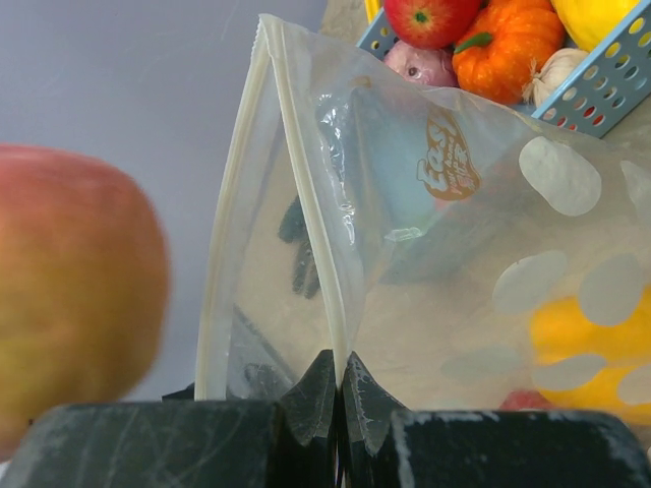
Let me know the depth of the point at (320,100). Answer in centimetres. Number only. 12.2
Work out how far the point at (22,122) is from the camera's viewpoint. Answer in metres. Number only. 0.536
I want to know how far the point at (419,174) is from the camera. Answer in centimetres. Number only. 14.6
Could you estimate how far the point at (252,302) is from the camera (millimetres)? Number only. 162
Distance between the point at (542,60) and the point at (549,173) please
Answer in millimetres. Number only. 195
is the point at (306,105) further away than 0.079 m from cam yes
